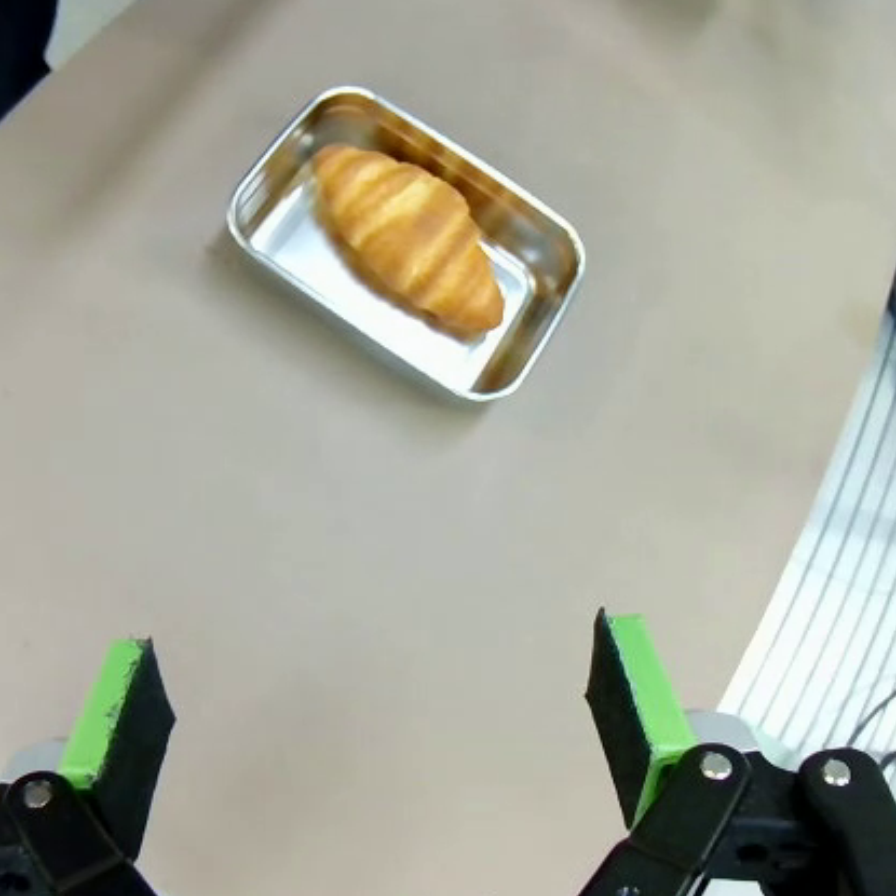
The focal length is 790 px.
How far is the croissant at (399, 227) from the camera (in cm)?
47.0
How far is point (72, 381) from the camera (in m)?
0.427
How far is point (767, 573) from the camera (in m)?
0.480
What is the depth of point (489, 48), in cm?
52.3
